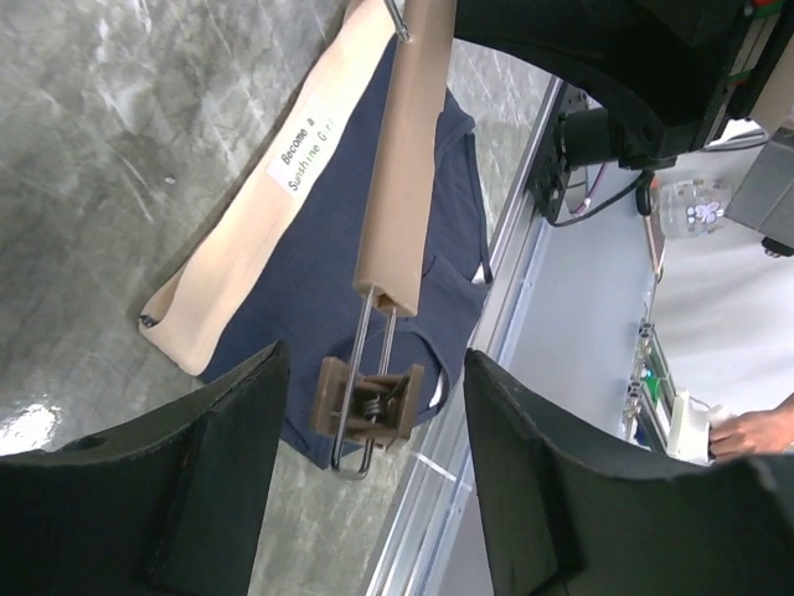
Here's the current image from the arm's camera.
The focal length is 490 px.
**Question:** How far forward is the label at (x=302, y=158), measured from the fingertips along where the gripper points (cm)? Spell it out.
**Answer:** Sixteen centimetres.

**Question:** In the left-right direction, how far is the label at (x=302, y=158) from the fingers (cm)? Spell it out.
**Answer:** Left five centimetres.

